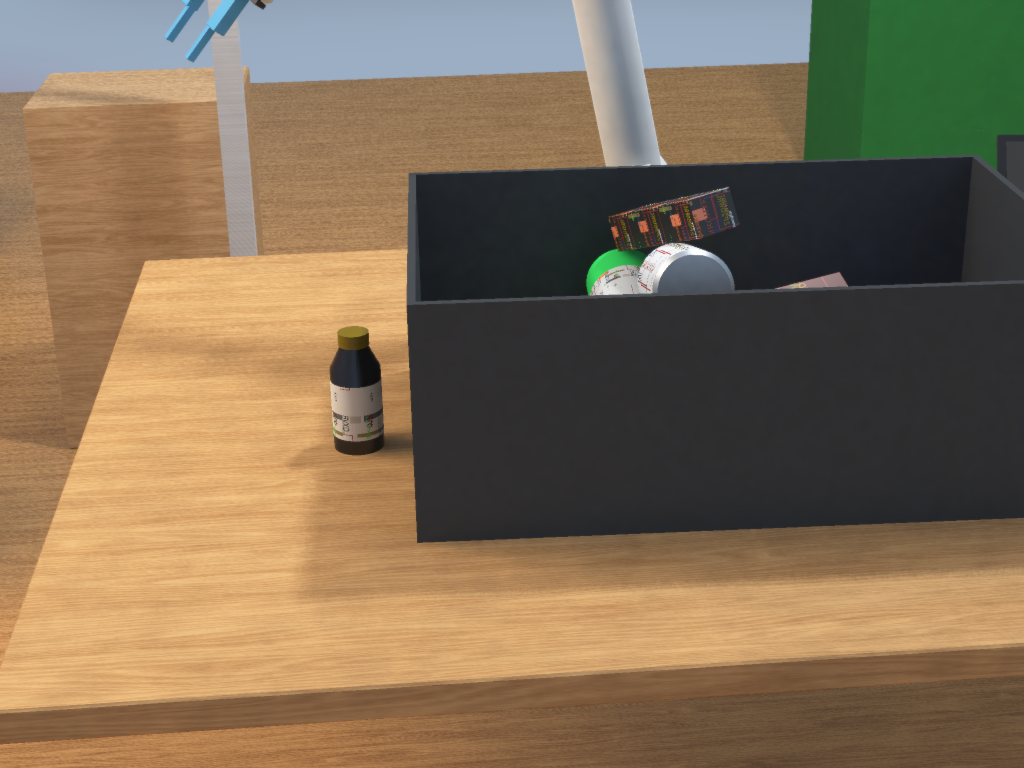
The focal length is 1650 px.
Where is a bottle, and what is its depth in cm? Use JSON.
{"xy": [356, 394], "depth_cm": 157.3}
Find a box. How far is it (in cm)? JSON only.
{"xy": [675, 220], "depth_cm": 155.5}
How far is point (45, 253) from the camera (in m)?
2.948
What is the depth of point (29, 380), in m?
3.416
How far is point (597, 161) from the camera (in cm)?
491.1
